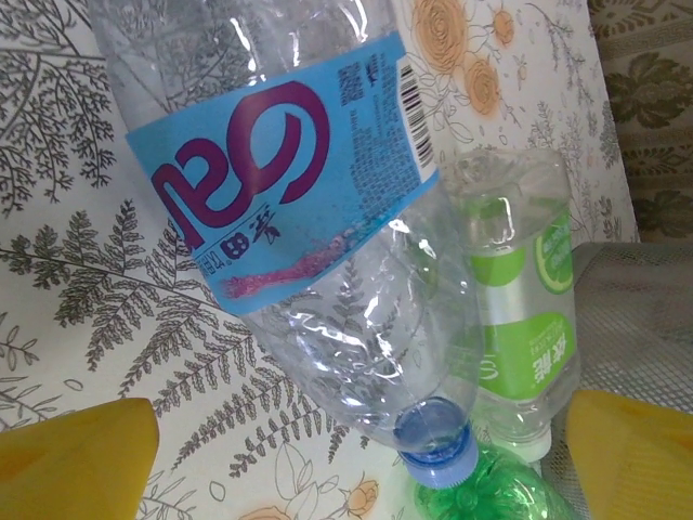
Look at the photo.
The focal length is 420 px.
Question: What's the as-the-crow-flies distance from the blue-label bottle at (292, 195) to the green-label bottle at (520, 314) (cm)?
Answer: 10.9cm

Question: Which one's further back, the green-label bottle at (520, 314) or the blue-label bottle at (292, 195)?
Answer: the green-label bottle

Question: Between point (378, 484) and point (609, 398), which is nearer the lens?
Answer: point (609, 398)

